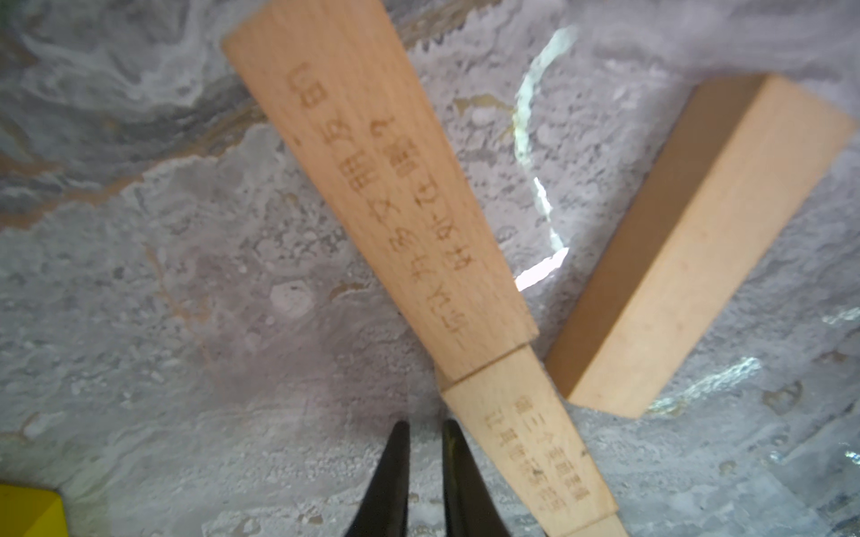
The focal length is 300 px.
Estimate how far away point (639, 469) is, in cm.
11.4
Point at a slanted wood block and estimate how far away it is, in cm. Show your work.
Location: (506, 405)
Opposite edges: (494, 464), (571, 423)
Span in pixels = √((571 - 494)² + (464 - 423)²) = 87 px
Physical span ≈ 2.4 cm
Depth = focal length × physical span / span in pixels = 300 × 2.4 / 87 = 8.3 cm
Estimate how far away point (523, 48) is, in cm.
6.1
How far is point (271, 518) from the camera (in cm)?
10.7
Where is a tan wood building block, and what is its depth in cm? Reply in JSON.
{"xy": [757, 138], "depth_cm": 5.8}
